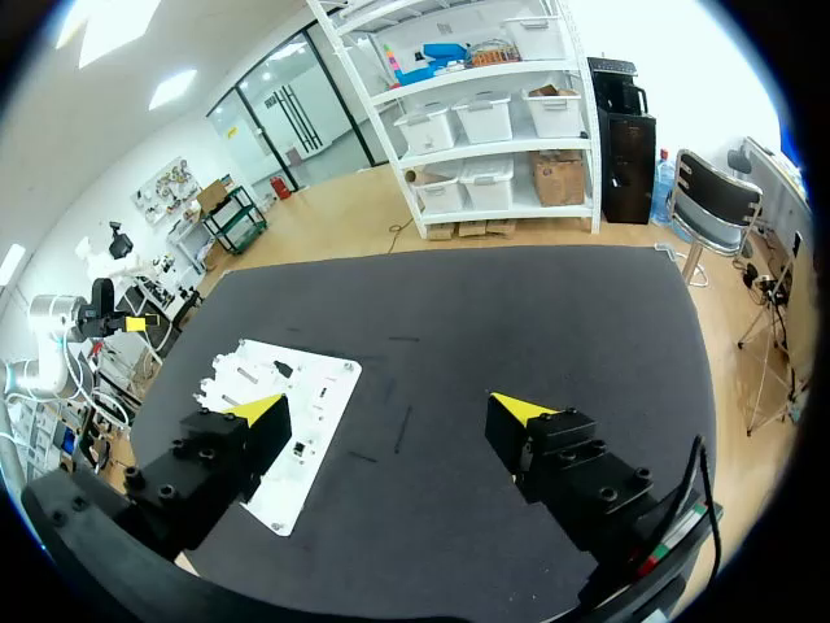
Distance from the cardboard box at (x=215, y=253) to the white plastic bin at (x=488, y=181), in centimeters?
345.5 cm
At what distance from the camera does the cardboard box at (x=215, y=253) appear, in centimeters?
307.5 cm
